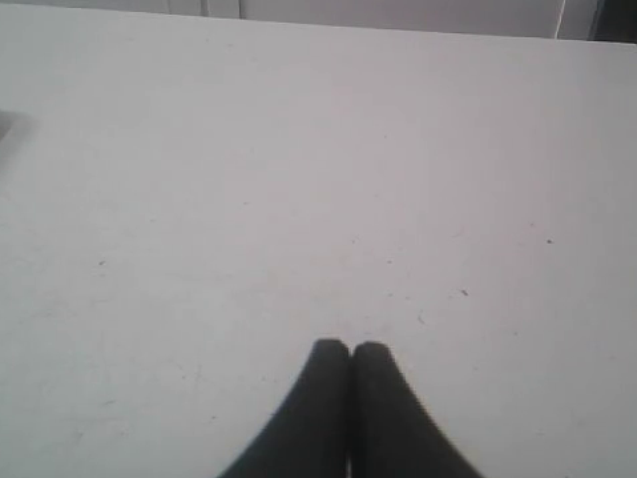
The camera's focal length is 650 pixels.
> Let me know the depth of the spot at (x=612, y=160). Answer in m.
0.500
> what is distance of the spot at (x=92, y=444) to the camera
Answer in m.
0.298
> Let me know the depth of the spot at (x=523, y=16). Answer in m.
1.122
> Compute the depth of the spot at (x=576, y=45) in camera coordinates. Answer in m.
0.688
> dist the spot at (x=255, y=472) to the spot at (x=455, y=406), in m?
0.256
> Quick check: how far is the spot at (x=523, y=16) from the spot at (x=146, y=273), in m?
0.957
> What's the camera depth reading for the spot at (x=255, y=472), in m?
0.076
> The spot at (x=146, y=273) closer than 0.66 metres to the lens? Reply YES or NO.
YES.
